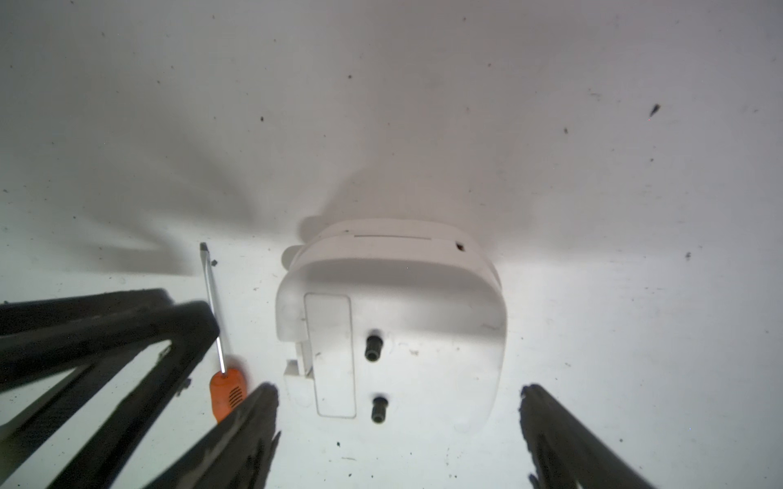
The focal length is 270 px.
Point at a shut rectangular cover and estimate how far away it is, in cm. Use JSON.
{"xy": [330, 355], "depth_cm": 11.0}
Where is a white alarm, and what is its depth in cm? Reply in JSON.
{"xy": [390, 305], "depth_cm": 10.0}
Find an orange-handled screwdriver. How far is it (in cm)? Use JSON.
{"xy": [227, 394], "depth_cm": 15.7}
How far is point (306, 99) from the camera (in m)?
0.112
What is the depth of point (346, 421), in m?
0.122
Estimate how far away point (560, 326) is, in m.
0.141
